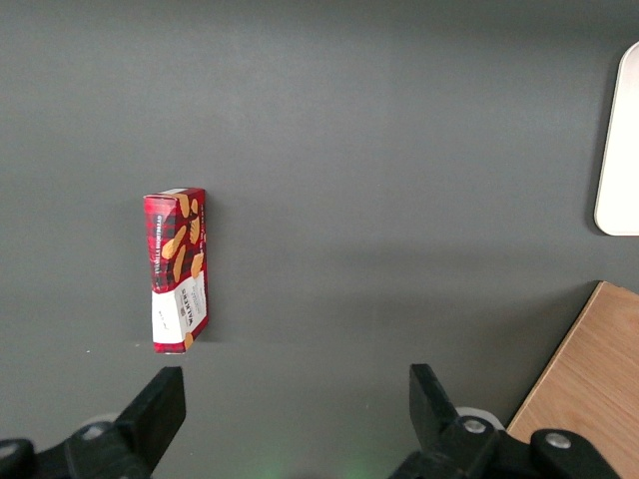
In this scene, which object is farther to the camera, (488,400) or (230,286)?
(488,400)

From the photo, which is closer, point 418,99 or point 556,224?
point 418,99

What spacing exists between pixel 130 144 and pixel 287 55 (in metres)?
0.240

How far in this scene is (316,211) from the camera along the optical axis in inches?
21.48

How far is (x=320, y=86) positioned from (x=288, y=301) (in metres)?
0.305

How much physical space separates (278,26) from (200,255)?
31.7 cm

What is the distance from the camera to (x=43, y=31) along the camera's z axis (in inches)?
19.25

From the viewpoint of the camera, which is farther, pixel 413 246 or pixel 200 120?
pixel 413 246

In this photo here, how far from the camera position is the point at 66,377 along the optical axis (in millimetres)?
594

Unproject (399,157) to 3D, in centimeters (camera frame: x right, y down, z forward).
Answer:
(10.6, -12.0, 53.0)

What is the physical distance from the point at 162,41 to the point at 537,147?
519mm

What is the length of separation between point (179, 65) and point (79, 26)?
130 millimetres

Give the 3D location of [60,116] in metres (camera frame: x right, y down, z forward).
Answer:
(-0.348, -0.171, 0.511)

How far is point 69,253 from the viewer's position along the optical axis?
0.551m

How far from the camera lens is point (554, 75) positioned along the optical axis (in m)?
0.509

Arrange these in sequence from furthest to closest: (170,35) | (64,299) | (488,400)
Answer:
(488,400) > (64,299) > (170,35)

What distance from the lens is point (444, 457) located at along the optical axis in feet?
0.275

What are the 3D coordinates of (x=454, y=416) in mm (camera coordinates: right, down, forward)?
(36, 47, 105)

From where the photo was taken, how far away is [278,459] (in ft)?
2.103

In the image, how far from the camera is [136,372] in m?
0.600

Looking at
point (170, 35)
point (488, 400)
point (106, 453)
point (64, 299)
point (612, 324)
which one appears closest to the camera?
point (106, 453)

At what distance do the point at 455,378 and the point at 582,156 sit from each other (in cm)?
37.8

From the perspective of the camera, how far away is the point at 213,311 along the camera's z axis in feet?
1.896
